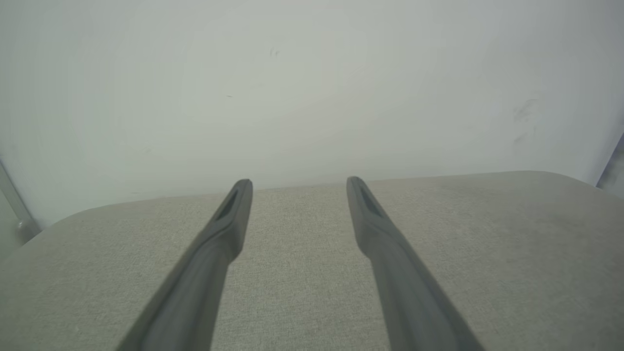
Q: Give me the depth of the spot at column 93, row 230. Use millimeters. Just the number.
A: 358
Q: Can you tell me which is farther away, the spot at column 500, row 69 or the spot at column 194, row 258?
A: spot at column 500, row 69
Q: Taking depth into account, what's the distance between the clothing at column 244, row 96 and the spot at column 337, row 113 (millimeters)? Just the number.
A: not found
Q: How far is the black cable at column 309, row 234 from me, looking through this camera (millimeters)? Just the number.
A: not in view
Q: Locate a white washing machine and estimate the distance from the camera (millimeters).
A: not in the image
